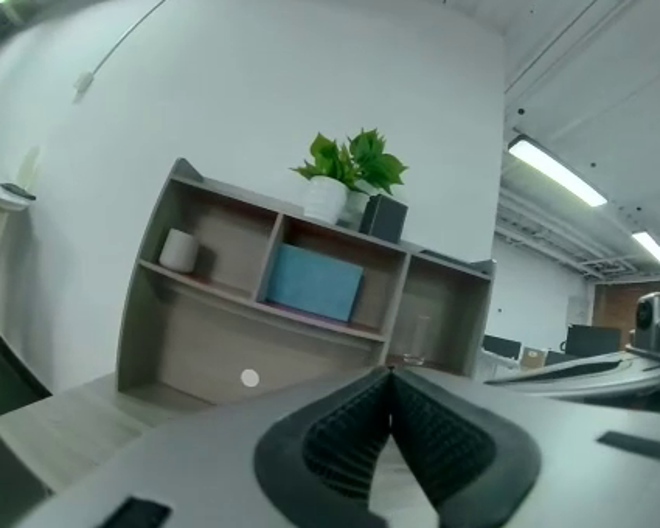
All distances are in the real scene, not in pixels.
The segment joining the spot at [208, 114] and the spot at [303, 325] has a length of 748 mm.
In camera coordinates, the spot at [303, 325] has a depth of 624 mm.
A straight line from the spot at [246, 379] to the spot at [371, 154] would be 682 mm long.
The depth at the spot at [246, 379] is 625 mm.
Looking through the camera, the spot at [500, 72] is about 757 mm away.
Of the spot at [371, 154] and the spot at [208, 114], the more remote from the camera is the spot at [208, 114].
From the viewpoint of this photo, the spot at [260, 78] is 714 mm away.
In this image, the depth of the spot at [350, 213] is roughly 670 mm.
